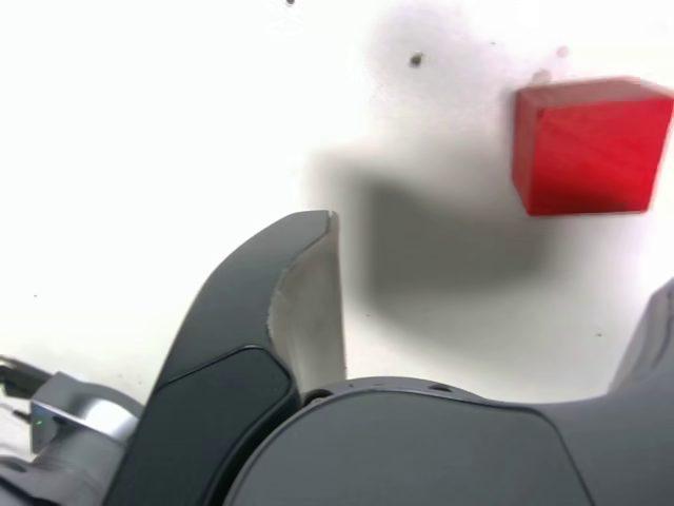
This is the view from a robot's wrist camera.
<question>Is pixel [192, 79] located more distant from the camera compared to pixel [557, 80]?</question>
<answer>yes</answer>
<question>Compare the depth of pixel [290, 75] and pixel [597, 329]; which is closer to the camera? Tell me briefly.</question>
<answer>The nearer to the camera, of pixel [290, 75] and pixel [597, 329], is pixel [290, 75].</answer>
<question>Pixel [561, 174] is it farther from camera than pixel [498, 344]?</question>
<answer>no</answer>
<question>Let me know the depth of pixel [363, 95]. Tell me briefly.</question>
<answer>Looking through the camera, pixel [363, 95] is about 181 millimeters away.</answer>
